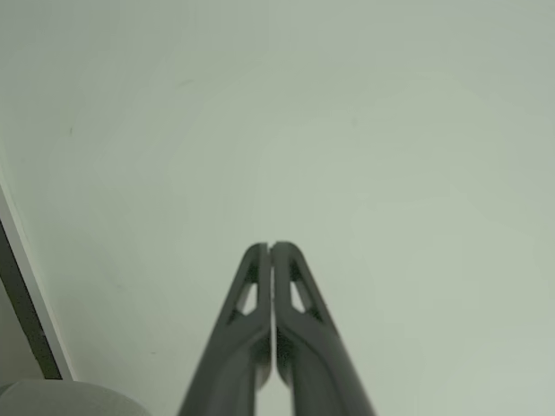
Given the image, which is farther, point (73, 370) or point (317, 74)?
point (73, 370)

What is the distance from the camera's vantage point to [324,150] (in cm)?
66.9

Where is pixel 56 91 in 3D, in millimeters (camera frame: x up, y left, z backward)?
(168, 318, -618)

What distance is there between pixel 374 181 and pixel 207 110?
27.8 cm

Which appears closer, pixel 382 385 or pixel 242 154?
pixel 242 154

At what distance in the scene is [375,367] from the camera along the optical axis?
92.1cm

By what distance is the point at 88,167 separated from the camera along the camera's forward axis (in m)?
0.682

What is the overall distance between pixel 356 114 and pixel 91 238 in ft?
1.609

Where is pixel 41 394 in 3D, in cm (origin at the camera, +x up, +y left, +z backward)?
(-28.1, 35.4, -63.0)

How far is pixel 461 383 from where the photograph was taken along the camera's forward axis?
950 mm

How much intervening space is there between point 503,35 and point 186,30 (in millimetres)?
416

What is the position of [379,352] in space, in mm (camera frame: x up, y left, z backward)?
(-299, -210, -901)

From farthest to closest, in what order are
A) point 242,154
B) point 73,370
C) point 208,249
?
point 73,370, point 208,249, point 242,154

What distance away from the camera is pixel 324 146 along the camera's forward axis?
0.666 metres

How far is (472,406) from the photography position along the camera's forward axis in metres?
0.993

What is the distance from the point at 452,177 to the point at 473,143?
60 mm

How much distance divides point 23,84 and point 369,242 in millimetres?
590

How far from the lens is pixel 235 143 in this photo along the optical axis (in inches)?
26.06

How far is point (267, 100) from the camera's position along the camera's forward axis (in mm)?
628

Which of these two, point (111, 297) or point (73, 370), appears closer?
point (111, 297)

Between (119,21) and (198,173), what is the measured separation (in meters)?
0.238

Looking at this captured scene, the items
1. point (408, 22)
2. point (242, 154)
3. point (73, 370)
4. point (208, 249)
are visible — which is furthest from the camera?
point (73, 370)

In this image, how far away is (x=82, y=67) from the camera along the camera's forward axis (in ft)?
1.976
